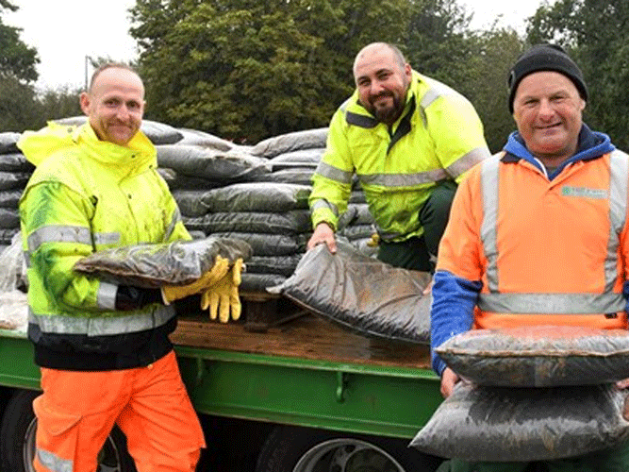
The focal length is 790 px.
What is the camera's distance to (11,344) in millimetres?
3802

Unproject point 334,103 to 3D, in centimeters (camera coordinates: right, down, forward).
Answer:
(78, -517, 3096)

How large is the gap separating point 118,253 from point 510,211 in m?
1.49

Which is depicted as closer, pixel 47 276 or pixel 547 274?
pixel 547 274

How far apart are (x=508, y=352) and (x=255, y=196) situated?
7.91ft

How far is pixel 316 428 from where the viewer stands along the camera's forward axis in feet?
10.8

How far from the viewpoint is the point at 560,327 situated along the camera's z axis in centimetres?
206

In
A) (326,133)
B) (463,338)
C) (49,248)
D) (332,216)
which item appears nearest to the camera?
(463,338)

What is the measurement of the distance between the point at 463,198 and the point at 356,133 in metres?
1.42

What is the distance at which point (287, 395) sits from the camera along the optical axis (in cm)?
328

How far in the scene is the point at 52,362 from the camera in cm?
314

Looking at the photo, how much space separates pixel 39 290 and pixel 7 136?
74.4 inches

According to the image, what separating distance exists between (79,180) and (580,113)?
1882 mm

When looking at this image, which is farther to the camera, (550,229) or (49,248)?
(49,248)

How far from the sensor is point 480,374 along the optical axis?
196 cm

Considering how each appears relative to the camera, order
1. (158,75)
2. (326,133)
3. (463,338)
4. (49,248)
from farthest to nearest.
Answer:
(158,75), (326,133), (49,248), (463,338)

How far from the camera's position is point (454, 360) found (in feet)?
6.54

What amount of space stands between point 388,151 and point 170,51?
28557 millimetres

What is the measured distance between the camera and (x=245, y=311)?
432 centimetres

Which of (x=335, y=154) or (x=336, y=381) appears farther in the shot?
(x=335, y=154)

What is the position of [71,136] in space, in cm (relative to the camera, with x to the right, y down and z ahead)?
(-104, -43, 343)

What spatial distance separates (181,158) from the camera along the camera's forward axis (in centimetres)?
432

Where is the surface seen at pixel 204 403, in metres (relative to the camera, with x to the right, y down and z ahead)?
(-0.48, 0.73, 3.49)
